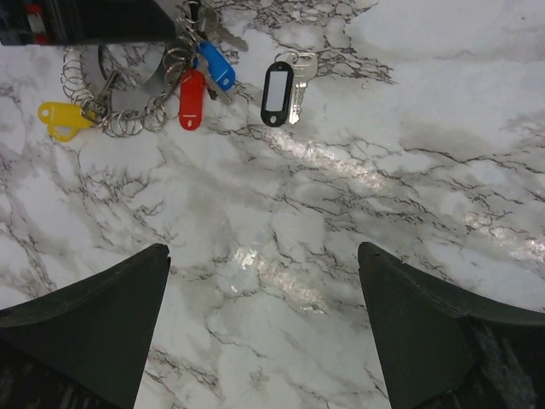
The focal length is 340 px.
**Question:** Suppose the picture is mirrored left-to-right. Is the blue-tagged key seen at <222, 72> then to the left or right of the yellow-tagged key seen at <60, 115>?
**Answer:** left

**Question:** A robot computes the horizontal offset from the yellow-tagged key seen at <60, 115> to the red-tagged key seen at <193, 84> in image pixels, with x increasing rightward. Is that offset negative or positive?
**Answer:** positive

